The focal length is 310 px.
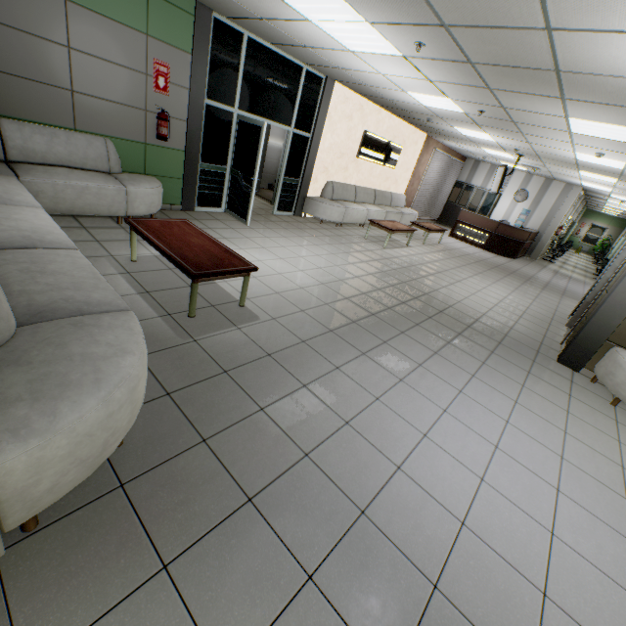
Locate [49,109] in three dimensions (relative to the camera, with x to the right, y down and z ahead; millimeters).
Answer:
(-3671, -2840, 4359)

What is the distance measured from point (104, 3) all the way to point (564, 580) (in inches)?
301

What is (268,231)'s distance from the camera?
22.4 ft

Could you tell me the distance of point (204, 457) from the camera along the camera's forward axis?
1.99 m

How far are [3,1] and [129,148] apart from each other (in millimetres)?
1902

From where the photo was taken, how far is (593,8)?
235cm

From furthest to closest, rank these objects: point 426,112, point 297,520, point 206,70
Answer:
point 426,112, point 206,70, point 297,520

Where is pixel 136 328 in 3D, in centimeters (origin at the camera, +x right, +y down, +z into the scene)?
(-111, 10, 197)

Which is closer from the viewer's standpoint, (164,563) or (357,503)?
(164,563)

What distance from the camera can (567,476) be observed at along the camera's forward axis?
2725mm

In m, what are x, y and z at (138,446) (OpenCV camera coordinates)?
(-1.08, 0.83, 1.94)

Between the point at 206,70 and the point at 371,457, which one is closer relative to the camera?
the point at 371,457

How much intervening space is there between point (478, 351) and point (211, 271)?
12.2 feet

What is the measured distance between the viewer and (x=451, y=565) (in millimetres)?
1825

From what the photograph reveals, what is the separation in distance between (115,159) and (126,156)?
364 millimetres

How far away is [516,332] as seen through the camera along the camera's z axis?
5.54m

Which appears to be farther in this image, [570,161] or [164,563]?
[570,161]

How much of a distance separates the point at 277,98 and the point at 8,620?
8.07m

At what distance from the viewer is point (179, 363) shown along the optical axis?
104 inches

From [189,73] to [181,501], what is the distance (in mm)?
6425

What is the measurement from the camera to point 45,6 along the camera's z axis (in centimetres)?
389

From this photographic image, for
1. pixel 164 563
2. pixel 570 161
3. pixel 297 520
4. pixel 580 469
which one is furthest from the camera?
pixel 570 161

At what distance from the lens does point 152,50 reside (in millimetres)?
4840
